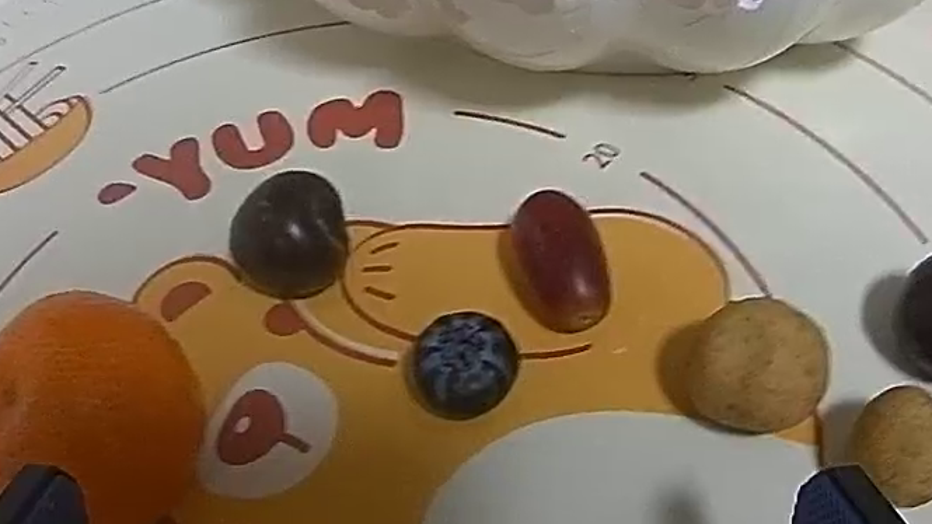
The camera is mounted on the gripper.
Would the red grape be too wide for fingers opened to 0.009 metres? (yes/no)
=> Yes
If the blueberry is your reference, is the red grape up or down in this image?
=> up
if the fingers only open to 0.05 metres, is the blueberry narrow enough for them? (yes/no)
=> Yes
